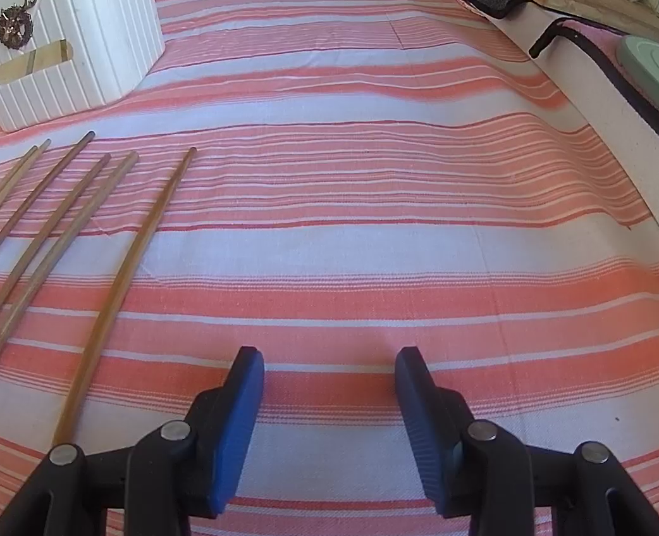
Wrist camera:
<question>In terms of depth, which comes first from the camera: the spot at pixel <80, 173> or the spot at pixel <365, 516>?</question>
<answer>Between the spot at pixel <80, 173> and the spot at pixel <365, 516>, the one more in the foreground is the spot at pixel <365, 516>.</answer>
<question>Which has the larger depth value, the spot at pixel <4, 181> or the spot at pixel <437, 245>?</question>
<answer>Comparing the spot at pixel <437, 245> and the spot at pixel <4, 181>, the more distant object is the spot at pixel <4, 181>.</answer>
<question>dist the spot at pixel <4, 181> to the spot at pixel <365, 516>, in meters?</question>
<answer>In the real scene, the spot at pixel <4, 181> and the spot at pixel <365, 516> are separated by 0.284 m, point to point.</answer>
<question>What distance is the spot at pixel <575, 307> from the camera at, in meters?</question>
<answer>From where the picture was taken, the spot at pixel <575, 307> is about 0.131 m away.</answer>
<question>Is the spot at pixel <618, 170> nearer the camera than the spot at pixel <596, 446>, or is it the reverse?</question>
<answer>Of the spot at pixel <596, 446> and the spot at pixel <618, 170>, the one nearer the lens is the spot at pixel <596, 446>.</answer>
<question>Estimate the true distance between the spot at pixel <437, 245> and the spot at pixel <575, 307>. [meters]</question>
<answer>The actual distance between the spot at pixel <437, 245> and the spot at pixel <575, 307> is close to 0.063 m.</answer>
